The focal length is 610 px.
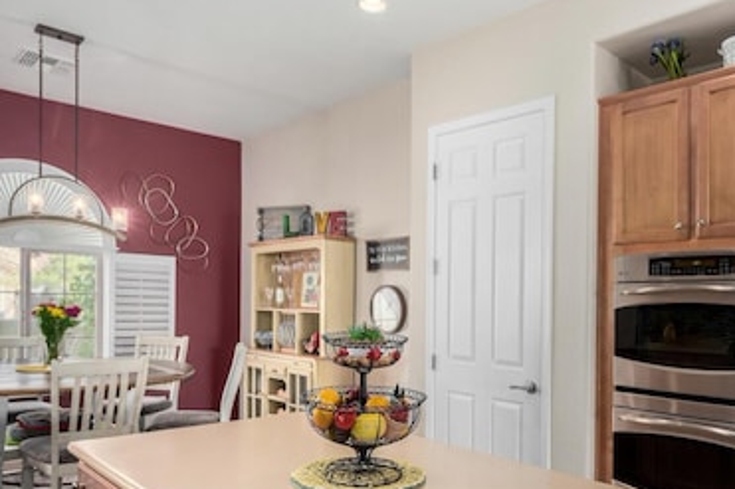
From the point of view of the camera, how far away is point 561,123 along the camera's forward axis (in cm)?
306

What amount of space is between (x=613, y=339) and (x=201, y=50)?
309cm

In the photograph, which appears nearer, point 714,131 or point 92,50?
point 714,131

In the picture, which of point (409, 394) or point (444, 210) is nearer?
point (409, 394)

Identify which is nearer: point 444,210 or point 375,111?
point 444,210

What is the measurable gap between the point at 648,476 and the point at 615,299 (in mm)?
801

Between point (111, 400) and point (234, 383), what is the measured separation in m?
0.95

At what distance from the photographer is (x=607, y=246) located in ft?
9.23

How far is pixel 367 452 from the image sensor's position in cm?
147

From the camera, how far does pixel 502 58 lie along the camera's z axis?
3.41 meters

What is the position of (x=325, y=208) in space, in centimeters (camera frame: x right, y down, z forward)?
(-33, -28, 521)

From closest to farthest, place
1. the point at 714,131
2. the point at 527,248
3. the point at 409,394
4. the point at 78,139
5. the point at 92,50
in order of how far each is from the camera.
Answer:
the point at 409,394, the point at 714,131, the point at 527,248, the point at 92,50, the point at 78,139

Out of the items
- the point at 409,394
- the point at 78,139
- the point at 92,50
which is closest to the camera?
the point at 409,394

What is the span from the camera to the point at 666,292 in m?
2.47

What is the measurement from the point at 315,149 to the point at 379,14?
197cm

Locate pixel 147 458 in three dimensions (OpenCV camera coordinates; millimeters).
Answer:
(-601, 595, 1699)

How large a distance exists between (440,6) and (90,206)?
285 centimetres

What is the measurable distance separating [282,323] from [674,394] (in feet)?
11.2

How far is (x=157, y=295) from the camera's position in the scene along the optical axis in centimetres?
570

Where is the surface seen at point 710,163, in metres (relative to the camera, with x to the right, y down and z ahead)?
(1.43, -0.34, 2.46)

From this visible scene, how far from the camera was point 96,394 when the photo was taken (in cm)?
319

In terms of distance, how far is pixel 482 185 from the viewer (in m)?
3.42

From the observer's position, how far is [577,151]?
2980 mm
